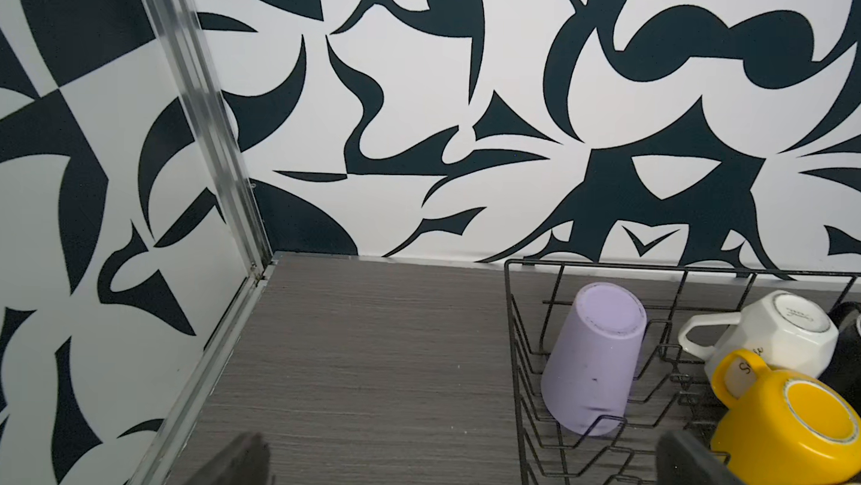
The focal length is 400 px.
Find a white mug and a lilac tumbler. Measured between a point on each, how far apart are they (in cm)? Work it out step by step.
White mug: pixel (784, 328), depth ~ 37.2 cm
Lilac tumbler: pixel (593, 366), depth ~ 35.5 cm
Difference across the image ~ 18.5 cm
Depth difference = 37.2 - 35.5 = 1.7 cm
Straight-line distance = sqrt(difference across the image**2 + depth difference**2) = sqrt(18.5**2 + 1.7**2) = 18.6 cm
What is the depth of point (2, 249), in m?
0.299
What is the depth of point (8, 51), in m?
0.296
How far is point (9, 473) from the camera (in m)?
0.313
